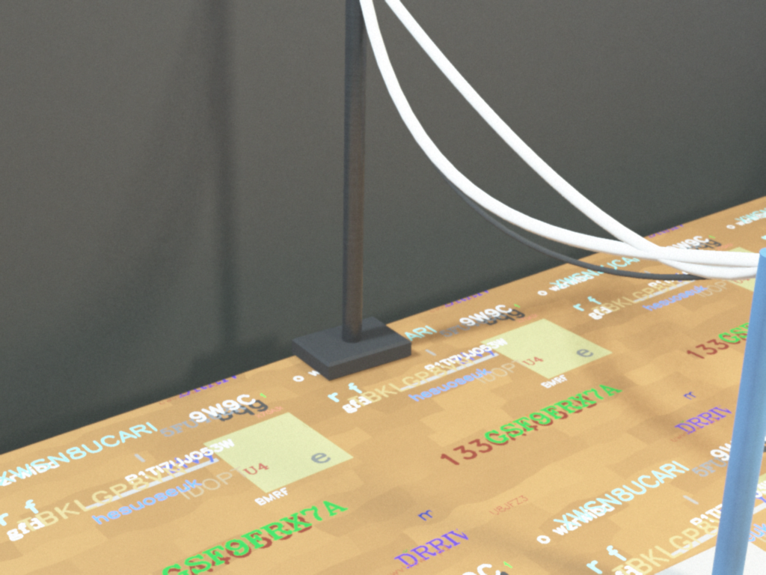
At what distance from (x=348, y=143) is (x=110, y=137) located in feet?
0.593

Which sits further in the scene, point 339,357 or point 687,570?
point 339,357

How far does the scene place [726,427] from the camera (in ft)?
3.089

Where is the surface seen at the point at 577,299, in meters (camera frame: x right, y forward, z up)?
(0.162, 1.129, -0.010)

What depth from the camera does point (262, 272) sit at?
3.696ft

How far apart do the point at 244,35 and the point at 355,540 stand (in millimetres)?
421

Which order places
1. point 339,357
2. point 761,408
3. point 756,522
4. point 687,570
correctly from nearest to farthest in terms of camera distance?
point 761,408, point 687,570, point 756,522, point 339,357

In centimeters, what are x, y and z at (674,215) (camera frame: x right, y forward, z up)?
(31.7, 146.9, 7.9)

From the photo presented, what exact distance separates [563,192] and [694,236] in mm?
521

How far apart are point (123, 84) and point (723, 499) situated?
0.525 m

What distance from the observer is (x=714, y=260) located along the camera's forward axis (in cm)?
68.9

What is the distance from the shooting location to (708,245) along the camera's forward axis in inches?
48.83

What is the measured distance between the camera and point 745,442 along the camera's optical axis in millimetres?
694

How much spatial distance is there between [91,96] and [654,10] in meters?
0.615

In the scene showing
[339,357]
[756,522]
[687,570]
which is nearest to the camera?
[687,570]

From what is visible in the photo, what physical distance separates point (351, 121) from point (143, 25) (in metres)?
0.172

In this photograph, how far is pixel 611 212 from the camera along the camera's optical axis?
1.398m

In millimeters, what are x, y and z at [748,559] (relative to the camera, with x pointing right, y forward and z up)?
(210, 775, -156)

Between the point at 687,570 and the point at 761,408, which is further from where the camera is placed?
the point at 687,570

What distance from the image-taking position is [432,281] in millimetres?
1262

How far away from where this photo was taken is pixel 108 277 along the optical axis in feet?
3.384

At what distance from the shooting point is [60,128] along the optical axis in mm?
962

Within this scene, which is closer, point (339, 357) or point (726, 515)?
point (726, 515)
